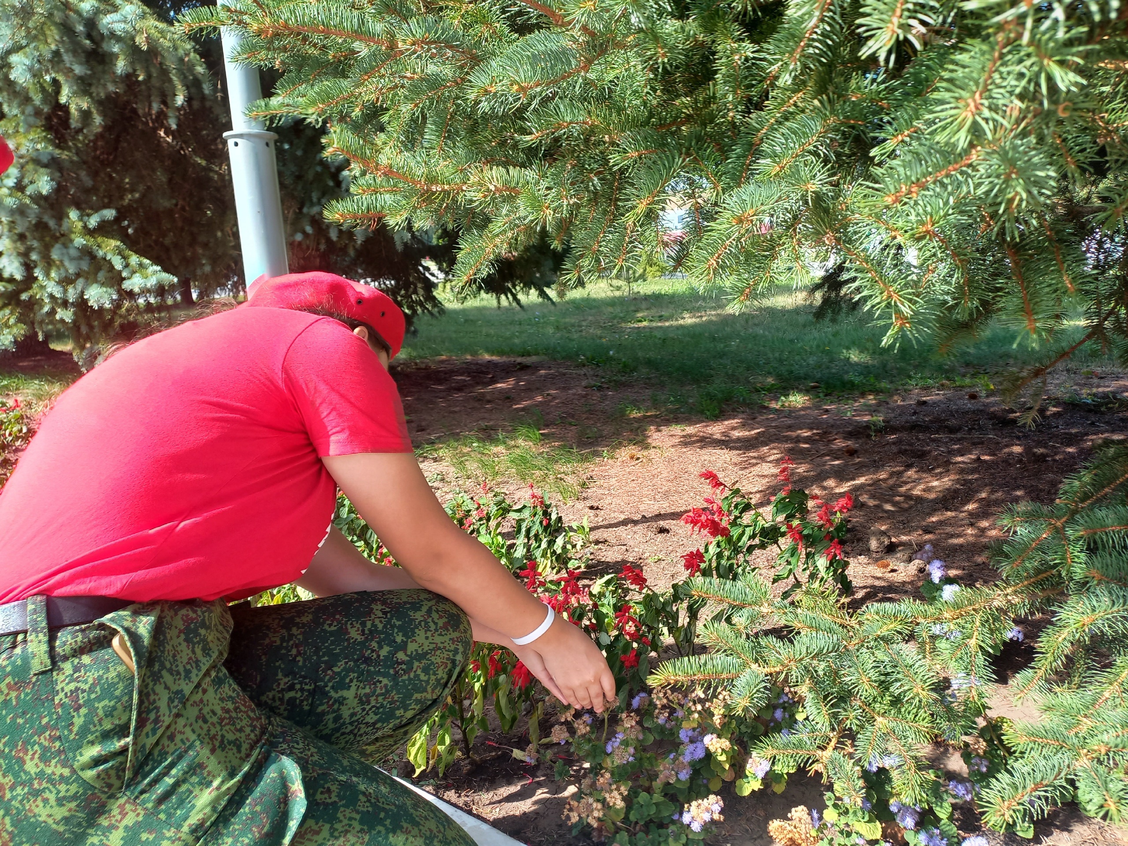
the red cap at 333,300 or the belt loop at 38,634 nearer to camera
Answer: the belt loop
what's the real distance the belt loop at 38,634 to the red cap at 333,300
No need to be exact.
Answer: 0.57 m
